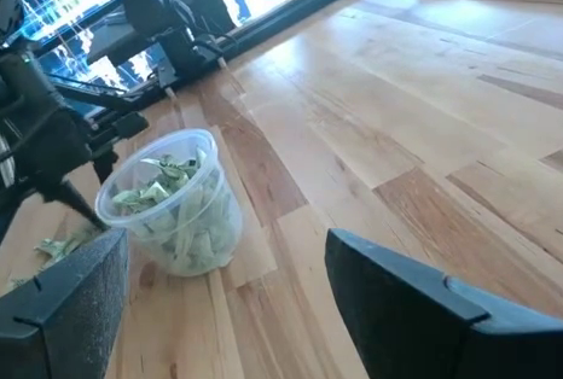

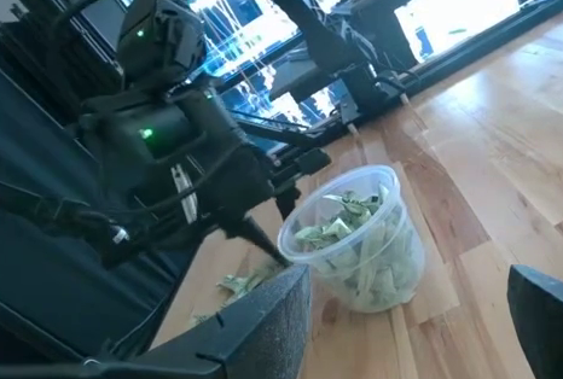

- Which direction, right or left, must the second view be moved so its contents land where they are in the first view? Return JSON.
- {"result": "left"}
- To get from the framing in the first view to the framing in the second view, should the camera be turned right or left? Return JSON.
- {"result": "left"}
